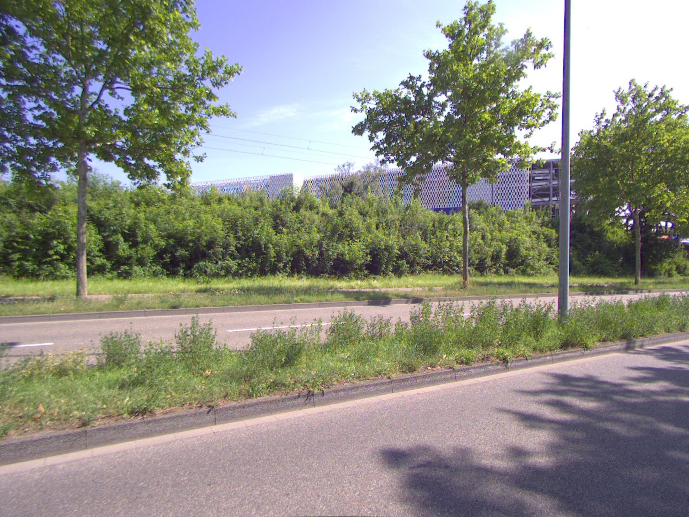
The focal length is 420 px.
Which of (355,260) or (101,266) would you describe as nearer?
(101,266)

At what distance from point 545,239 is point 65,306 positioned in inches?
1695

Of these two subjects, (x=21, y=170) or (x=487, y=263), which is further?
(x=487, y=263)

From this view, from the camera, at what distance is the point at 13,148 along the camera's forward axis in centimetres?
1288

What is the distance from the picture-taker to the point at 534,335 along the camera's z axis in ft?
22.9

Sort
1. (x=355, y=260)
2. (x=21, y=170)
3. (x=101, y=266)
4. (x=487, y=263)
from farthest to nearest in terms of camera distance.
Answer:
(x=487, y=263)
(x=355, y=260)
(x=101, y=266)
(x=21, y=170)

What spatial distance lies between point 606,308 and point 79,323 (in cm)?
1077

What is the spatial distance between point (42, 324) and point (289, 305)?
20.0ft

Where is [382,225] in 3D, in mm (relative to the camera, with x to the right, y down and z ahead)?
(2708, -2284, 30521)

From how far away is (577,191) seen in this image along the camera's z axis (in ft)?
88.4

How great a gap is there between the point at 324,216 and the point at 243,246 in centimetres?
902

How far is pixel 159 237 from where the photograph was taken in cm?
2369

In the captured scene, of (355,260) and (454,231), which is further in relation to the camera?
(454,231)

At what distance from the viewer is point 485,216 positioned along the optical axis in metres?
43.5

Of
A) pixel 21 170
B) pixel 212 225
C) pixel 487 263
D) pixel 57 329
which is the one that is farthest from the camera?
pixel 487 263

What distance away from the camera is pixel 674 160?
2354 centimetres

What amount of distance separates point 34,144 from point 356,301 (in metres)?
11.0

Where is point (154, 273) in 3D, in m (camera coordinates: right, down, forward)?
(-10.06, 0.78, 22.40)

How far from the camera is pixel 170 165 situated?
13.7 metres

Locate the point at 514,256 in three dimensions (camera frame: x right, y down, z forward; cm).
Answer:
(1482, -21, 3708)

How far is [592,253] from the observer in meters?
43.6

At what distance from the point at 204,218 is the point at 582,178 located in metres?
22.8

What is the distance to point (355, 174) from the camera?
71006 millimetres
